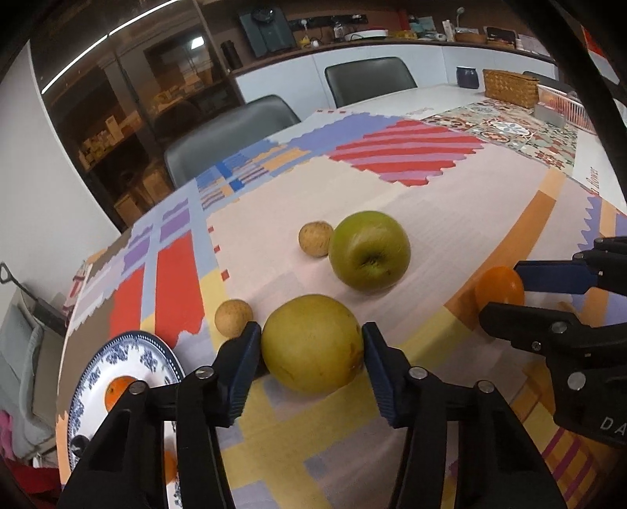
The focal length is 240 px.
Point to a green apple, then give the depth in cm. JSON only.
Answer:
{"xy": [368, 250], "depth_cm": 12.4}

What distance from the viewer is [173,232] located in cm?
31.6

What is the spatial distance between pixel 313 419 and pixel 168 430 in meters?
0.10

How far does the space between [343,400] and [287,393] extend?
32 millimetres

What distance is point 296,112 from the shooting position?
3.145ft

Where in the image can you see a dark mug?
(467, 76)

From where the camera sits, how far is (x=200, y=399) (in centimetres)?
6.0

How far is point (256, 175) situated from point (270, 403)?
32.8cm

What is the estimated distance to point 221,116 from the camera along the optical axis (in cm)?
51.6

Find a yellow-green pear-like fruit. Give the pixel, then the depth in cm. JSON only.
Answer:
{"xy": [309, 356], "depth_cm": 9.1}

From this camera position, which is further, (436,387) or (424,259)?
(424,259)

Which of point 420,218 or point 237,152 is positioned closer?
point 420,218

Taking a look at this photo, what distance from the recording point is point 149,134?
2.609 ft

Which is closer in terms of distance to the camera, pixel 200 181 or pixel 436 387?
pixel 436 387

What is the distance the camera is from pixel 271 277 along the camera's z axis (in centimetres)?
18.8

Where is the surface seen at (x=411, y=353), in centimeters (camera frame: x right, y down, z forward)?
(5.4, 4.7, 11.6)

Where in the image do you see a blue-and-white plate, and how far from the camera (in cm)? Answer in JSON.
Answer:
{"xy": [129, 352], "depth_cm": 16.3}

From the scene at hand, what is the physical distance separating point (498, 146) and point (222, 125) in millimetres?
597

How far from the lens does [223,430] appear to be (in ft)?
0.37

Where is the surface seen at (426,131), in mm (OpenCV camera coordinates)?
(181, -210, 301)

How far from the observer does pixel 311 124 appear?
19.31 inches

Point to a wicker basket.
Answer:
[509, 88]
